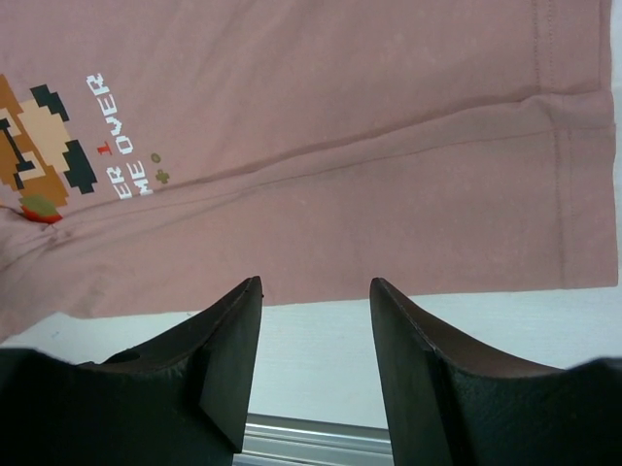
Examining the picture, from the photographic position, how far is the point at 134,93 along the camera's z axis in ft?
0.83

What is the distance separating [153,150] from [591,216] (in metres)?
0.28

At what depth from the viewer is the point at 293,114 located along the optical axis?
9.11 inches

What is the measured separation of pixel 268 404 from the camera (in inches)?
13.90

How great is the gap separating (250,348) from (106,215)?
241mm

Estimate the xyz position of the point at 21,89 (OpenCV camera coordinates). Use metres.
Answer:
(-0.218, -0.110, 0.278)

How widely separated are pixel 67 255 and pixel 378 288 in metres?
0.32

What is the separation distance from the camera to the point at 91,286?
1.130ft

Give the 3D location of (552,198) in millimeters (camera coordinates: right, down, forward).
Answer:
(130, -23, 211)

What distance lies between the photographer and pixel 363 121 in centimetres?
22.2

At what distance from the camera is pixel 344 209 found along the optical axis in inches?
9.76

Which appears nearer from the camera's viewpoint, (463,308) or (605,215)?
(605,215)

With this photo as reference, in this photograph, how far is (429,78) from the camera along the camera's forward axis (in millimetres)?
203

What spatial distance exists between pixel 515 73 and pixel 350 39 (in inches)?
3.44

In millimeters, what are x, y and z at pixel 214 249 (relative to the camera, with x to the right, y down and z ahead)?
(-79, 7, 289)

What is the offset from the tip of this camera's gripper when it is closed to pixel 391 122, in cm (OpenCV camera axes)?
(4.3, -8.5, 6.9)

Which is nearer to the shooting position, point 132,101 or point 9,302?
point 132,101

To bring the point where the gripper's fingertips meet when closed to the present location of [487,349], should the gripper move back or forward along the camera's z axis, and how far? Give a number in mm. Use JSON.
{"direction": "back", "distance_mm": 70}

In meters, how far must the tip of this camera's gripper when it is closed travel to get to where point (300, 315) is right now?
0.15

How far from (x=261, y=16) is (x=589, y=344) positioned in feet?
0.93

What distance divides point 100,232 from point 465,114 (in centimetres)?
28.8

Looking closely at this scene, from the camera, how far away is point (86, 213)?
1.017 feet

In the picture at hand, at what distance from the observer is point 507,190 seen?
0.21 meters

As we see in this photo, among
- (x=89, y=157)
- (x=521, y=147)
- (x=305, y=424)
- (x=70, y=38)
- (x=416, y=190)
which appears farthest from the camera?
(x=305, y=424)

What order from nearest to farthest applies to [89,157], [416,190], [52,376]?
[52,376] → [416,190] → [89,157]

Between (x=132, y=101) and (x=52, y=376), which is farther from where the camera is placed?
(x=132, y=101)

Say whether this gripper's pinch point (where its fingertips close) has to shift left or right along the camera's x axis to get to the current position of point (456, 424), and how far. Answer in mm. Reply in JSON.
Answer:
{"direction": "right", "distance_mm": 23}
